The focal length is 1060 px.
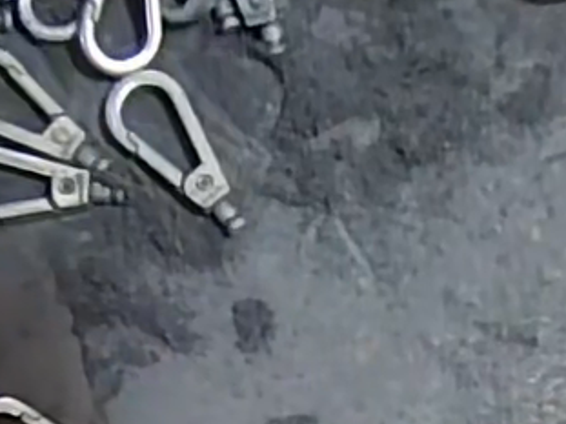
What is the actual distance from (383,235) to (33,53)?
0.078 m

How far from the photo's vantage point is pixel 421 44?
0.697 ft

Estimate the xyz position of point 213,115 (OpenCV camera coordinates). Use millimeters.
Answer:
(-14, -19, 212)

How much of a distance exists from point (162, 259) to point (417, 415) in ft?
0.186

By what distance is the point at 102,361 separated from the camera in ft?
0.663

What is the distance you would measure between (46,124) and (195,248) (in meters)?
0.038

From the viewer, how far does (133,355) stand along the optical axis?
20.2cm

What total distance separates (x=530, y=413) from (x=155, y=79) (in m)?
0.095

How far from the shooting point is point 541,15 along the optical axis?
216 millimetres

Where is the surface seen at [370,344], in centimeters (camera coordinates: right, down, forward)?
(1.6, 2.5, 20.3)

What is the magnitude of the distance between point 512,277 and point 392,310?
23 millimetres

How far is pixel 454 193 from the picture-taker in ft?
0.684

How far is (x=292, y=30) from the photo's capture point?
0.702ft

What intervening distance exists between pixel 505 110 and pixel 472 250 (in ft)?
0.093

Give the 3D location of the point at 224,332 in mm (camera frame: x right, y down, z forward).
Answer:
(-11, 23, 202)

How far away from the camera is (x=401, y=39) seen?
0.701 feet

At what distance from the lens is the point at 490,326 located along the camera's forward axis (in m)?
0.203

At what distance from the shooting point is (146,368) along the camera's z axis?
7.93 inches
